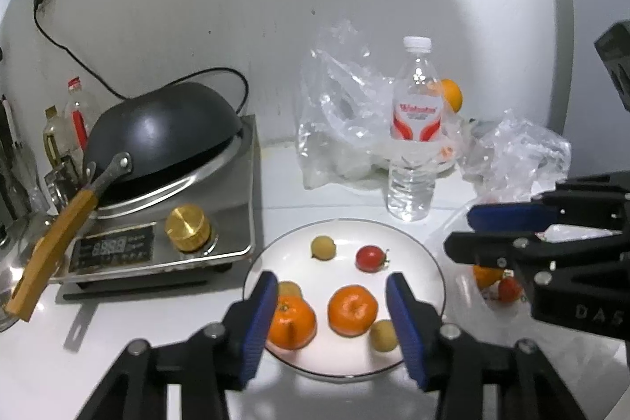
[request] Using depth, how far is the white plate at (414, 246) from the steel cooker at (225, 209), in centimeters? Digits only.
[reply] 19.1
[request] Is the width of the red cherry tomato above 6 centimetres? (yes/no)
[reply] No
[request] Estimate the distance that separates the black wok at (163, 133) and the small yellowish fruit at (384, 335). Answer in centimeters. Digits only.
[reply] 34.6
